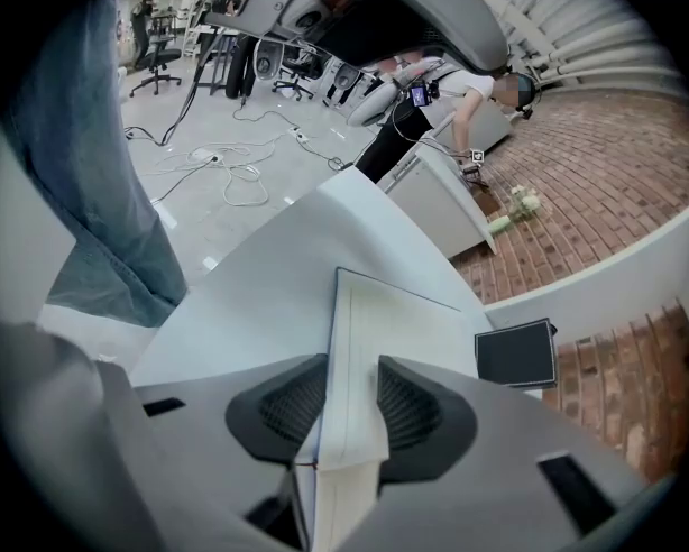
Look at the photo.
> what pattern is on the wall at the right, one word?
brick
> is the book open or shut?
It's open, with its pages showing.
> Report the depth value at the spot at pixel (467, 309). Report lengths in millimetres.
235 mm
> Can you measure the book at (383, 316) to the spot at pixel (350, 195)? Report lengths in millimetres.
139 mm
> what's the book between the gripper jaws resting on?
a white table
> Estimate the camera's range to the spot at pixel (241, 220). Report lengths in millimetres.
737 mm
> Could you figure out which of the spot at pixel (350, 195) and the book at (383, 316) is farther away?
the spot at pixel (350, 195)
